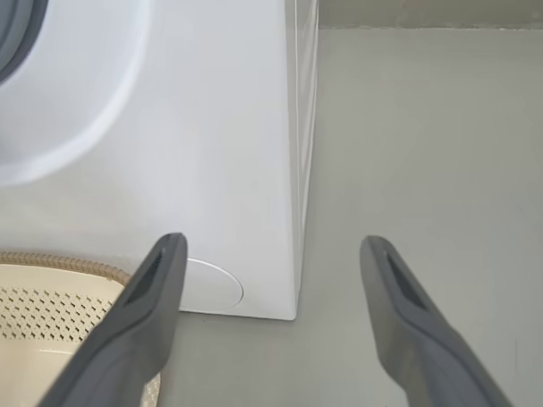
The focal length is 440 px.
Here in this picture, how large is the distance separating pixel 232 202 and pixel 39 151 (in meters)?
0.160

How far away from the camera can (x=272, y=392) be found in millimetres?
440

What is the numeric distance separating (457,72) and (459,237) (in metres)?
0.367

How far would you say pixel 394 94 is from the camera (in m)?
0.745

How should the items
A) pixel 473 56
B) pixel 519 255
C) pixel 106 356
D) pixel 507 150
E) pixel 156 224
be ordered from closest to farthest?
pixel 106 356, pixel 156 224, pixel 519 255, pixel 507 150, pixel 473 56

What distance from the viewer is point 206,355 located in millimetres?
469

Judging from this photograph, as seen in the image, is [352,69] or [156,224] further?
[352,69]

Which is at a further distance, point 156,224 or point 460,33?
point 460,33

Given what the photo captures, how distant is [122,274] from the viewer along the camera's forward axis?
38.7 cm

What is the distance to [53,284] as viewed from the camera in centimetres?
42.2

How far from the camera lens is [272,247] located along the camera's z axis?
0.376 metres

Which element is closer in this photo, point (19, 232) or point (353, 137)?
point (19, 232)

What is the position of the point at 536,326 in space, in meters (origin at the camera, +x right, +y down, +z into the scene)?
(0.277, 0.129, 0.466)

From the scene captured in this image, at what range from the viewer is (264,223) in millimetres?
354

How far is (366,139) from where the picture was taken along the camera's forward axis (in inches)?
26.68

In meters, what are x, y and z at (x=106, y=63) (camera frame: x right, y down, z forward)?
(-0.107, -0.091, 0.277)

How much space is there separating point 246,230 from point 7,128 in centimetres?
20.6

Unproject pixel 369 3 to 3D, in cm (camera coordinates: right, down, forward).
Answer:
(19.2, -38.7, 82.4)

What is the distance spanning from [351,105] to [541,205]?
0.317 m

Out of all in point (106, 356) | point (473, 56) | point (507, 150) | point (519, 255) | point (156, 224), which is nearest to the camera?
point (106, 356)

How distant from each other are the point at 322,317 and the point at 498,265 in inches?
8.60

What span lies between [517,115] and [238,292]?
0.548m

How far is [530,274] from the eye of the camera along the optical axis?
50.8 centimetres
